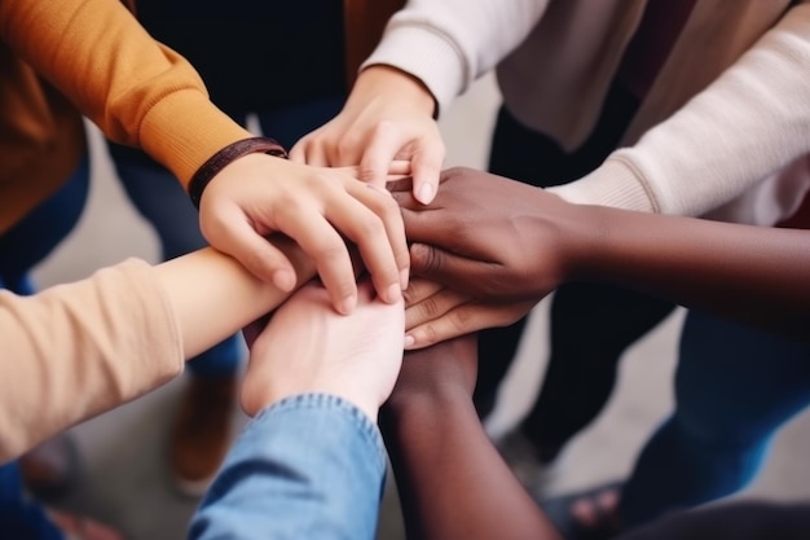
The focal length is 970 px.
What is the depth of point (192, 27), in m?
0.867
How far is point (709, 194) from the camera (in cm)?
79.1
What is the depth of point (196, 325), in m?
0.703
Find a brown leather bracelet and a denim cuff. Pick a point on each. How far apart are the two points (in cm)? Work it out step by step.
Brown leather bracelet: at (228, 159), depth: about 74.5 cm
Denim cuff: at (337, 407), depth: about 63.0 cm
Gap across the image: about 19.6 cm
Depth gap = 74.5 - 63.0 = 11.5 cm
Total distance = sqrt(gap across the image^2 + depth gap^2) = sqrt(19.6^2 + 11.5^2) = 22.7 cm
